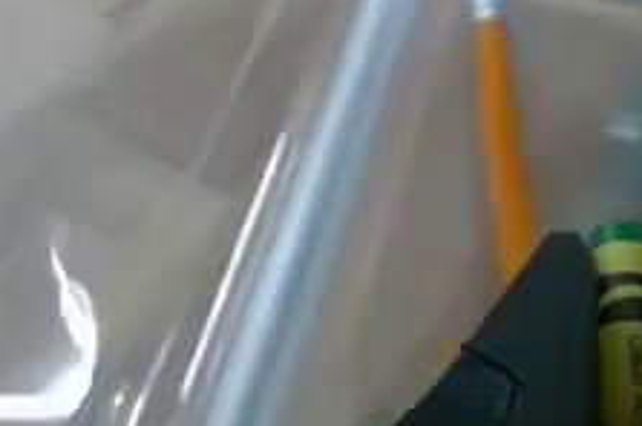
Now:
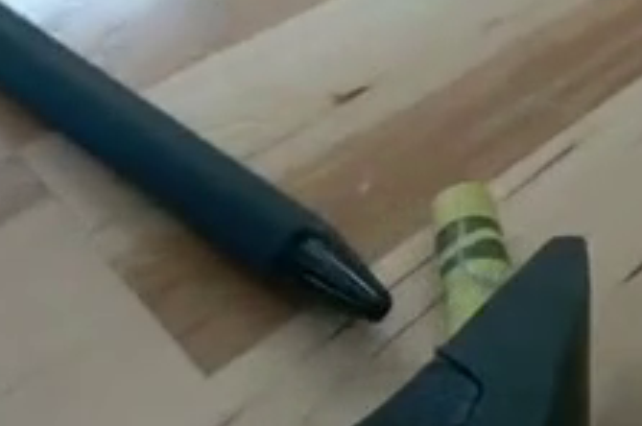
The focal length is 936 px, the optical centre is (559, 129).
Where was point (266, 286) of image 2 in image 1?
moved
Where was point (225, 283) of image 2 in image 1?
moved
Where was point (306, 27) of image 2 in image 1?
out of view
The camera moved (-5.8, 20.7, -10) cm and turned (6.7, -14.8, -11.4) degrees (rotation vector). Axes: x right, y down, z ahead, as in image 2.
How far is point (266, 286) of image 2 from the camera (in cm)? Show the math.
Match in image 1: it moved, so can't triangulate
Depth ≈ 11.0 cm
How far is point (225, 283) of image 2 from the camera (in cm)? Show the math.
Match in image 1: it moved, so can't triangulate
Depth ≈ 10.9 cm
